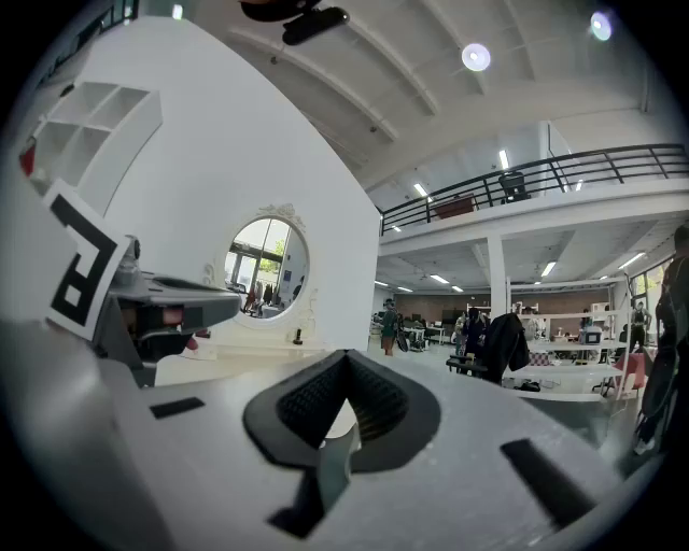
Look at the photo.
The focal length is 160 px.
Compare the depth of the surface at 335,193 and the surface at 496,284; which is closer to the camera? The surface at 335,193
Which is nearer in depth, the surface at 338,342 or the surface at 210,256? The surface at 210,256
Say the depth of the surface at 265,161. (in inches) Around 31.8 inches
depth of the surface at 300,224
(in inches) Around 37.2 inches
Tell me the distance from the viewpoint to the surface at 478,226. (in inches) Around 84.9 inches
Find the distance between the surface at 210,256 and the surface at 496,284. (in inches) Around 120.1 inches
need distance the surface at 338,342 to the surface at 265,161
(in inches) Around 50.8 inches
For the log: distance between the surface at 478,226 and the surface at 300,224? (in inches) Around 108.1 inches
